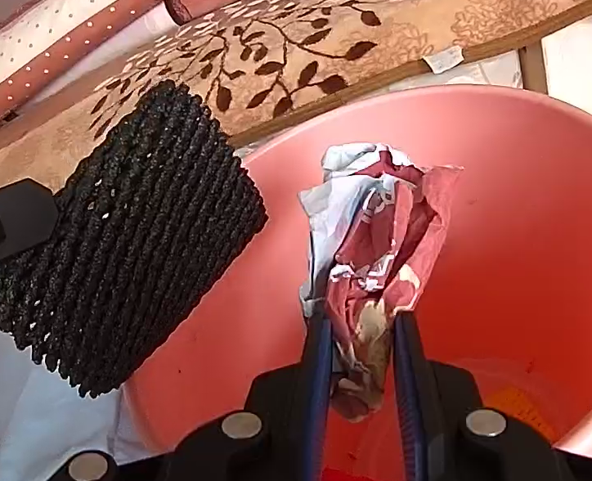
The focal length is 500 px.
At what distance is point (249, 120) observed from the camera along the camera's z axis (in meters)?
0.429

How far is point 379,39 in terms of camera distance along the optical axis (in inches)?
15.96

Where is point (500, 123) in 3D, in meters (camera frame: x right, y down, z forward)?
(0.100, -0.057, 0.228)

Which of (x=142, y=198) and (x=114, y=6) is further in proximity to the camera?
(x=114, y=6)

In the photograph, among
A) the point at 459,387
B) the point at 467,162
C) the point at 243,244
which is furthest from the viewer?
the point at 467,162

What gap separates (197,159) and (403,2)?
0.339m

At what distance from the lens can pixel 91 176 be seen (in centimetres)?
14.1

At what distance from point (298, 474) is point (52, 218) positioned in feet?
0.331

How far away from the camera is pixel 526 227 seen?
0.802 ft

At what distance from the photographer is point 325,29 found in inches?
16.92

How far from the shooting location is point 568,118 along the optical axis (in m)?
0.190

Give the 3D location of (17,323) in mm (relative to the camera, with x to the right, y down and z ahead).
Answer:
(-84, 26, 133)

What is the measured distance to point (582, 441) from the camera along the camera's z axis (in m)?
0.100

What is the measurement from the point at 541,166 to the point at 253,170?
0.150 metres

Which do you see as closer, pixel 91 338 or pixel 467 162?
pixel 91 338

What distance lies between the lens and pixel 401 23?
1.315ft

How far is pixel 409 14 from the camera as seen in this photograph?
0.402 meters

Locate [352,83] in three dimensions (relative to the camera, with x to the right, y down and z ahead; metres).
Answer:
(0.046, -0.133, 0.411)

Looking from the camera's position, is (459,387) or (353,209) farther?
(353,209)

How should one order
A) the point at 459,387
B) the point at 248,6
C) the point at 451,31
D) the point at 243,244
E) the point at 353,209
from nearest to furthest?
the point at 459,387 < the point at 353,209 < the point at 243,244 < the point at 451,31 < the point at 248,6

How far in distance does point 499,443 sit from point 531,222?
19.5 centimetres

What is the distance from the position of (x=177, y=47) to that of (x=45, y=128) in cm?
19.6

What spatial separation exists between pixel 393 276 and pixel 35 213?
101mm
